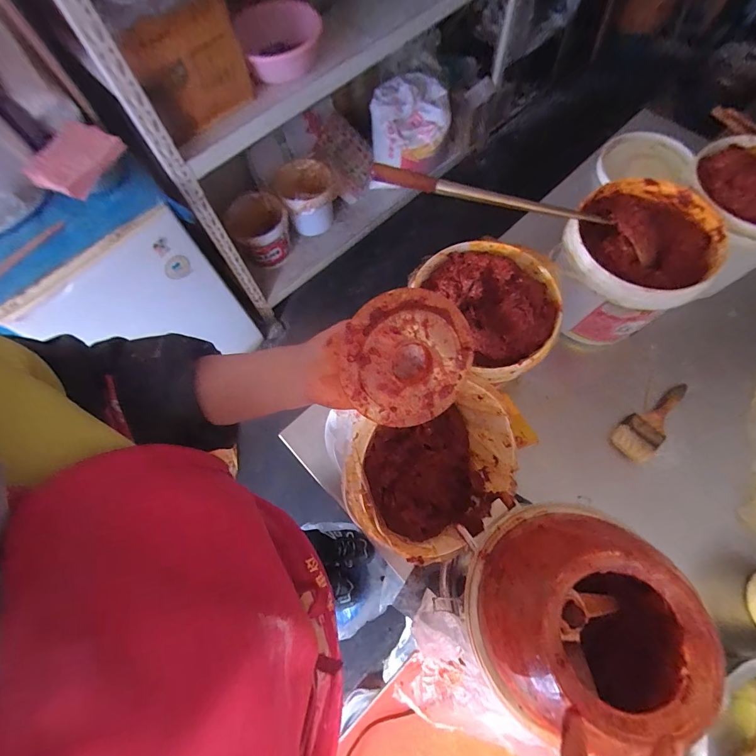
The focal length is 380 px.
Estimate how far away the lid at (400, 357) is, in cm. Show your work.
Edge pixels: (330, 355), (473, 355)
Actual span parallel to the image plane ≈ 11.5 cm
Span in pixels = 473 - 330 = 143 px
Depth = focal length · actual span / span in pixels = 380 · 11.5 / 143 = 30.6 cm
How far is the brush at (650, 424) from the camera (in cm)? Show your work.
Edge pixels: (619, 453), (687, 386)
Actual span parallel to the image plane ≈ 17.9 cm
Span in pixels = √((687 - 619)² + (453 - 386)²) = 95 px
Depth = focal length · actual span / span in pixels = 380 · 17.9 / 95 = 71.6 cm
